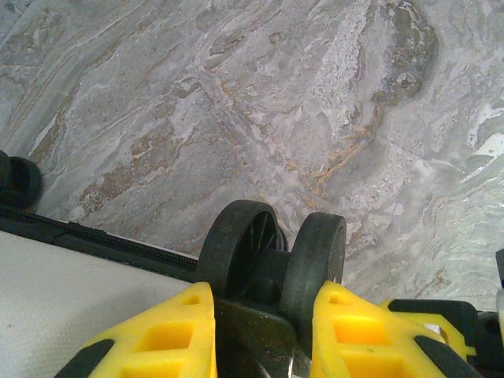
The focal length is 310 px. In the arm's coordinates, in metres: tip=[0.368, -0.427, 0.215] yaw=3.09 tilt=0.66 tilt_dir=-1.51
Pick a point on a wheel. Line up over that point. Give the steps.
Wheel: at (246, 228)
Where the gripper would land: (279, 272)
Error right in the image ≈ -0.005 m
Error up in the image ≈ 0.024 m
Image right, in the arm's axes = (cos(yaw), sin(yaw)) = (cos(3.09), sin(3.09)) = (-0.999, 0.052)
Image up, in the arm's axes = (-sin(yaw), cos(yaw)) = (-0.052, -0.999)
Move = error right × image right + error up × image up = -0.005 × (-0.999, 0.052) + 0.024 × (-0.052, -0.999) = (0.004, -0.024) m
Target = tip + move = (0.368, -0.427) + (0.004, -0.024) = (0.372, -0.451) m
Length of the move = √(0.004² + (-0.024)²) = 0.024 m
Lined up to begin with (within 0.02 m)? 0.024 ≥ 0.02, so no
